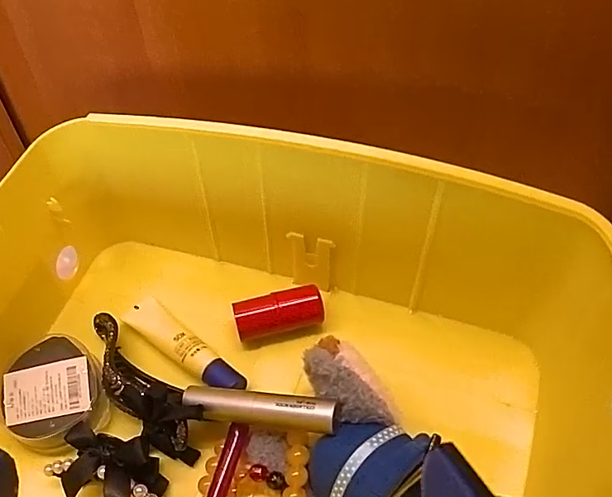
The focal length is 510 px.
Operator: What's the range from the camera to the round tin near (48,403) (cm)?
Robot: 26.3 centimeters
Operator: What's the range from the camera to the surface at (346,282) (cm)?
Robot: 33.4 centimeters
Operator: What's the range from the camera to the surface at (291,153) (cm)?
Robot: 26.6 centimeters
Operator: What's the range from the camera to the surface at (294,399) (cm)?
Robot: 24.2 centimeters
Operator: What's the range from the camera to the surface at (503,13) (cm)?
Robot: 25.9 centimeters
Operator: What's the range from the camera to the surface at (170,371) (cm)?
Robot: 30.0 centimeters
